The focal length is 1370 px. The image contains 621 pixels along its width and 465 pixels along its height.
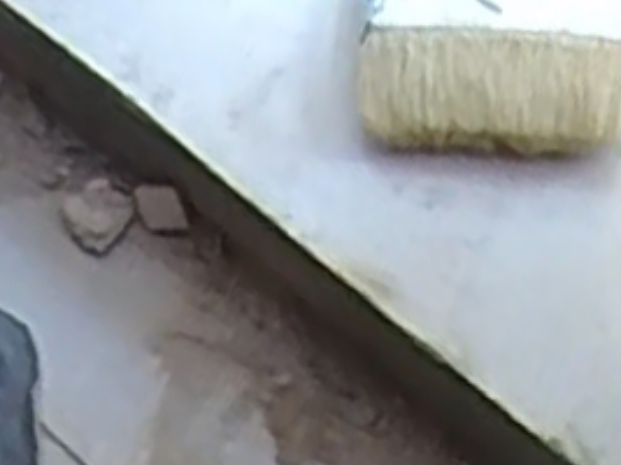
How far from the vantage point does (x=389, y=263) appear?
0.462 meters

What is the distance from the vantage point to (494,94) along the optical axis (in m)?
0.463

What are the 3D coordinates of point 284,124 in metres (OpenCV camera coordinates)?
(-0.009, -0.039, 0.494)

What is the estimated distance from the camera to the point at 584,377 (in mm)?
428

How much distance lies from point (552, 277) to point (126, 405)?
160 mm

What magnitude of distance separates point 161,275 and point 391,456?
0.115 m

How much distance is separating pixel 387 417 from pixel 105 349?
10.8 centimetres

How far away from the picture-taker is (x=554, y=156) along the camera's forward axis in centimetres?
46.4

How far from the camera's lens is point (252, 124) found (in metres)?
0.496

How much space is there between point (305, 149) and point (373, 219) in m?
0.040

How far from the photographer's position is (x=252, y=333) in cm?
50.5

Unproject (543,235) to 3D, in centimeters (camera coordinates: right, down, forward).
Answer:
(7.8, 0.1, 45.5)

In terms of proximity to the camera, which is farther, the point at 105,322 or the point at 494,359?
the point at 105,322

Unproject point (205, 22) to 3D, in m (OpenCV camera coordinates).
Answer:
(-0.040, -0.080, 0.527)

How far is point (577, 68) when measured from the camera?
1.511 ft

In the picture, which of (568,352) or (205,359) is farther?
(205,359)

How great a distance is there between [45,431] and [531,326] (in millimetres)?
175

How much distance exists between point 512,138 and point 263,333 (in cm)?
11.7

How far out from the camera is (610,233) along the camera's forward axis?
45.3 centimetres

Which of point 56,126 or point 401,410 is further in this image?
point 56,126

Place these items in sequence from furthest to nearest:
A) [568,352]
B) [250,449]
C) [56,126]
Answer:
1. [56,126]
2. [250,449]
3. [568,352]

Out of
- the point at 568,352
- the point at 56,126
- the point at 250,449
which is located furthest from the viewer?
the point at 56,126

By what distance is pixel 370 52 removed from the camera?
0.485 metres
